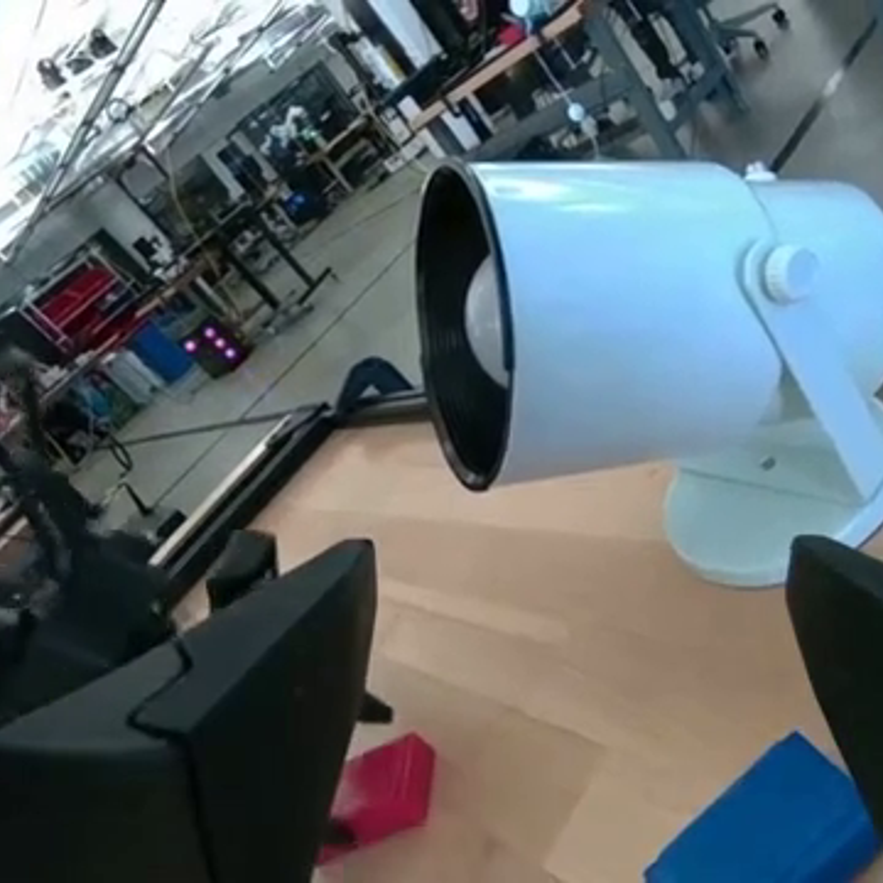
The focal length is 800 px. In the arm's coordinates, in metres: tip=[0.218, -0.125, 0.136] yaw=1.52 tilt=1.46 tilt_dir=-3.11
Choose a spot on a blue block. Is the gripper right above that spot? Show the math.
Blue block: pixel (783, 832)
Spot straight below the gripper: below the picture
Error right in the picture ≈ -0.026 m
Error up in the picture ≈ 0.050 m
Picture right, in the arm's axes = (cos(yaw), sin(yaw)) = (cos(1.52), sin(1.52)) = (0.051, 0.999)
Picture up, in the arm's axes = (-sin(yaw), cos(yaw)) = (-0.999, 0.051)
Move = error right · picture right + error up · picture up = -0.026 · (0.051, 0.999) + 0.050 · (-0.999, 0.051) = (-0.051, -0.023) m
Goal = tip + move = (0.218, -0.125) + (-0.051, -0.023) = (0.167, -0.148) m
Distance to move = √((-0.051)² + (-0.023)²) = 0.056 m
Lined up (within 0.02 m)? 0.056 ≥ 0.02, so no
